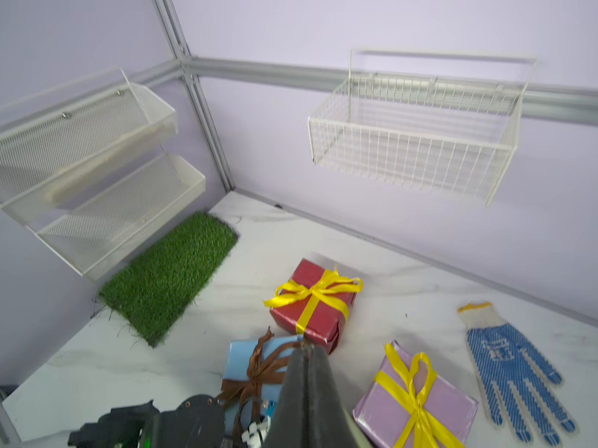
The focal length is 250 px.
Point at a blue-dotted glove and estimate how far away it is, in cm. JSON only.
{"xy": [515, 372], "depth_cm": 45.9}
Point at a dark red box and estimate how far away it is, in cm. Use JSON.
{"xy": [326, 325], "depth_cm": 47.9}
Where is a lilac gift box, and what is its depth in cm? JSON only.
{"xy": [381, 416], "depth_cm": 37.8}
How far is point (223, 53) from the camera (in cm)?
61.7
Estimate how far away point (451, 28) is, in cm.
36.9
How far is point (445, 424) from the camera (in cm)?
36.5
